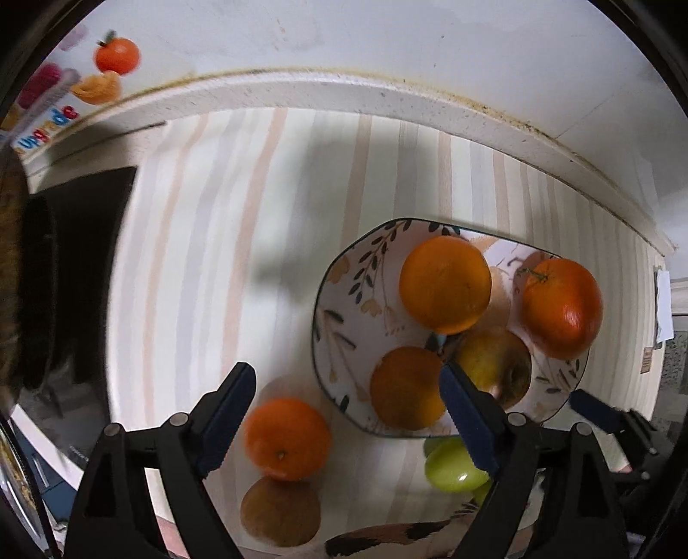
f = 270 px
The distance between the lens and the spot at pixel (300, 392) is 19.0 centimeters.
In this photo, of the spot at pixel (415, 376) and the spot at pixel (448, 357), the one closer to the camera is the spot at pixel (415, 376).
The distance from the camera to the spot at pixel (325, 280) comes out to 16.8 centimeters.
The spot at pixel (270, 411) lies at a distance from the spot at pixel (176, 261) of about 14.5 centimeters.
The estimated depth of the spot at pixel (176, 261) from the camera is 19.0 centimeters.
The camera is separated from the spot at pixel (310, 431) by 15.2 centimeters.
The range from the camera to the spot at pixel (270, 411) is 15.6 centimeters.
